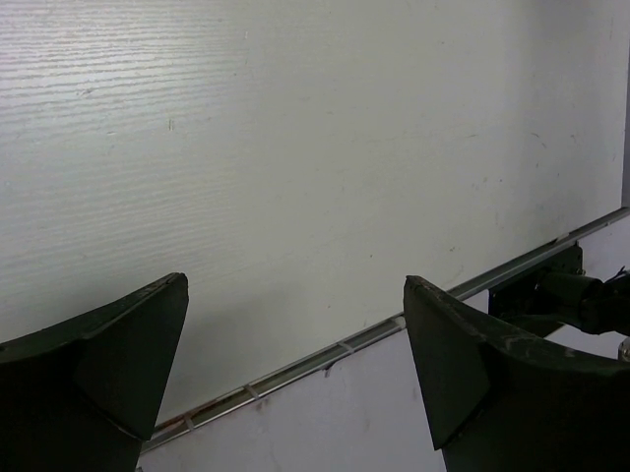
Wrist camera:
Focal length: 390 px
Operator: In three-dimensional space, how far apart are the metal rail seen at x=345, y=344 and point x=344, y=176?
Robot: 150 mm.
Operator: Report the depth value at the metal rail seen at x=345, y=344.
Robot: 349 mm.
Operator: Is the camera closer to point x=197, y=162 than to point x=344, y=176?
Robot: Yes.
Operator: Point x=183, y=297 is how far from the camera?
Robot: 148 mm.
Operator: What distance is point x=286, y=291 from the camera at?
Robot: 311 mm.
